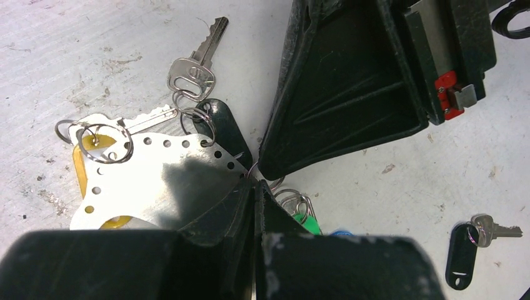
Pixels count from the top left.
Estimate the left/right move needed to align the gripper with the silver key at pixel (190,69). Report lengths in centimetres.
3.7 centimetres left
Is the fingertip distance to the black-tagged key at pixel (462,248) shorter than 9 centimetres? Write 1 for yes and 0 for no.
0
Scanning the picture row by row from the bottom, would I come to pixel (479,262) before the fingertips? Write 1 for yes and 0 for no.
1
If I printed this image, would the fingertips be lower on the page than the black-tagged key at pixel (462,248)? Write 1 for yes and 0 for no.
0
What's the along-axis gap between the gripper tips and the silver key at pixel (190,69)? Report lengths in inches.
approx. 2.0 inches
